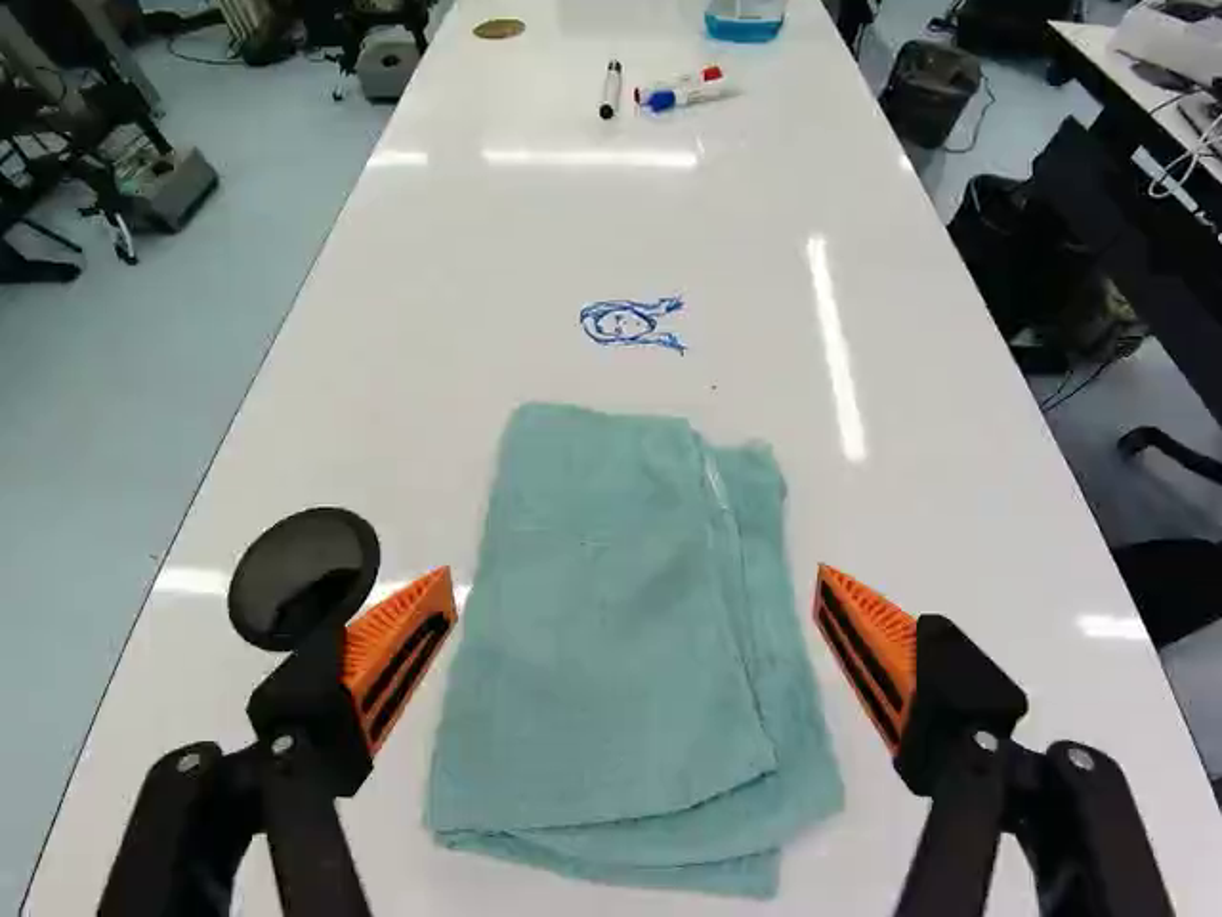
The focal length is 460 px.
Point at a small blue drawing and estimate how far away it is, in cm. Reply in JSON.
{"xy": [613, 319], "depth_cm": 37.9}
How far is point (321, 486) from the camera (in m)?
0.30
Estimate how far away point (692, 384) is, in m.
0.35
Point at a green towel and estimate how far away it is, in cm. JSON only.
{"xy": [634, 736], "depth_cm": 20.5}
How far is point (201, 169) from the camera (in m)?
1.76
